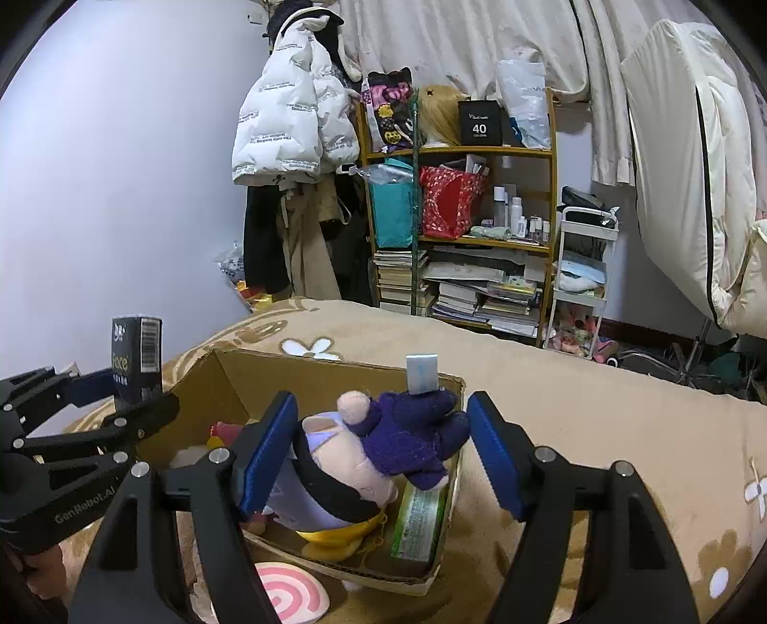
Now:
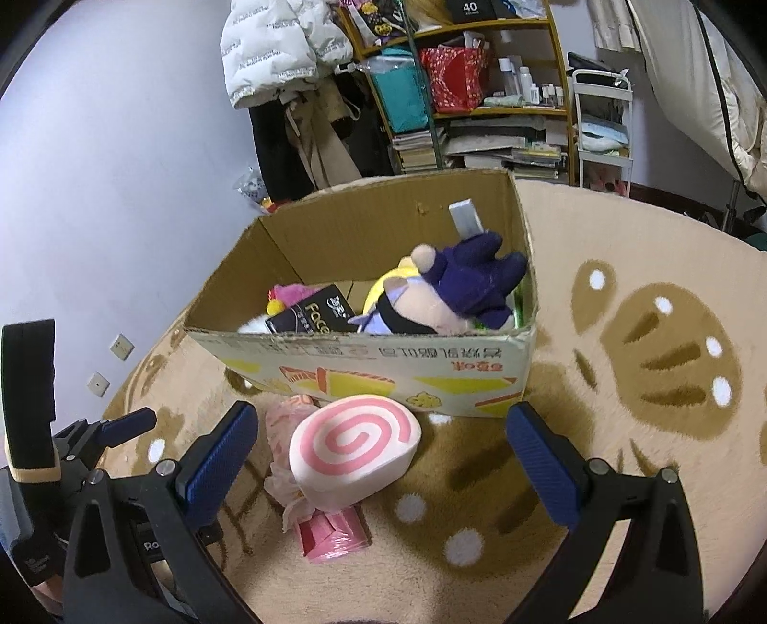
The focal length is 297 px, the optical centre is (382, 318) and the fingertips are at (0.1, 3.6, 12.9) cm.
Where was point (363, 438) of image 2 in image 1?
[276, 601]
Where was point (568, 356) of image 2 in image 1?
[486, 547]
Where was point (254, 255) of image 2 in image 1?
[204, 386]
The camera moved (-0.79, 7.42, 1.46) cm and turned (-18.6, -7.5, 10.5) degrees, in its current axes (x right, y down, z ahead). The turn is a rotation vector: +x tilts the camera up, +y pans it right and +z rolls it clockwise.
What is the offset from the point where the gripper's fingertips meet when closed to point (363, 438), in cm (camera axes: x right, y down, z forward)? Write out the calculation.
In image 1: (276, 601)
Lens distortion: too large to triangulate
Depth ≈ 15.8 cm
Right of the camera ≈ -1.1 cm
Down from the camera ≈ 6.8 cm
From the fingertips = (right, down, depth) − fingertips = (-1.1, 6.8, 15.8) − (0.1, 3.6, 12.9) = (-1.2, 3.2, 2.9) cm
Is that point where the fingertips would close? no
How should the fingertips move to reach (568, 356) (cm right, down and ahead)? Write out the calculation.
In image 1: (486, 547)
Lens distortion: too large to triangulate
Depth ≈ 19.6 cm
Right of the camera ≈ 14.4 cm
Down from the camera ≈ 2.9 cm
From the fingertips = (right, down, depth) − fingertips = (14.4, 2.9, 19.6) − (0.1, 3.6, 12.9) = (14.3, -0.7, 6.7) cm
Is that point where the fingertips would close? no
